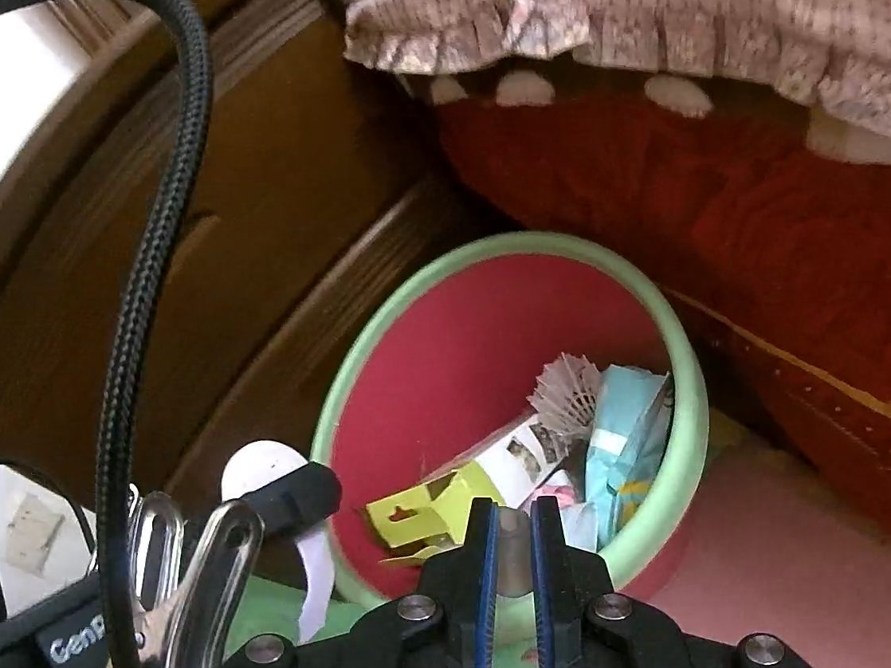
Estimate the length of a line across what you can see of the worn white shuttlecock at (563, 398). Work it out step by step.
Actual span ≈ 5.7 cm
Edge pixels: (556, 435), (572, 355)
Span in pixels = √((572 − 556)² + (435 − 355)²) = 82 px
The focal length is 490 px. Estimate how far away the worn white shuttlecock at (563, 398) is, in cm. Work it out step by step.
Depth = focal length × actual span ÷ span in pixels = 490 × 5.7 ÷ 82 = 34.1 cm
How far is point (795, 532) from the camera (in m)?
0.361
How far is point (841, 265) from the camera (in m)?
0.164
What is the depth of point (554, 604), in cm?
8.1
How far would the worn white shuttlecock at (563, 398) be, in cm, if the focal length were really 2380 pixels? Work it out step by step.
Depth = focal length × actual span ÷ span in pixels = 2380 × 5.7 ÷ 82 = 165.4 cm
